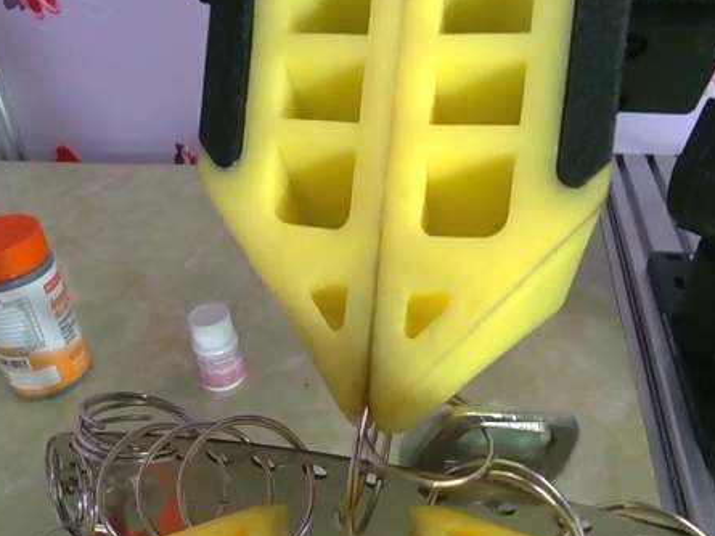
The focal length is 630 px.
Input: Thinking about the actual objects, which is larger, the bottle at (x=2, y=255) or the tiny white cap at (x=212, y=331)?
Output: The bottle.
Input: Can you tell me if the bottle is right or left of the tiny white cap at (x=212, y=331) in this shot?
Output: Left.
